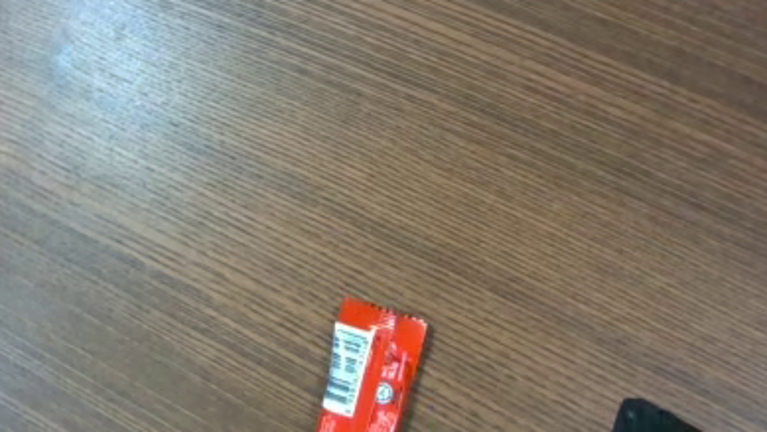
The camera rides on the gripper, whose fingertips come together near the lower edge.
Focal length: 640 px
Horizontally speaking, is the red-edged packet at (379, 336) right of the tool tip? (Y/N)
Y

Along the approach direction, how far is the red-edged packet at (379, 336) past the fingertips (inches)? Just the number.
5.1

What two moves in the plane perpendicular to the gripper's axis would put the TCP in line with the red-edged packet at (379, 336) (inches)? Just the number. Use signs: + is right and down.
[1.2, 3.2]

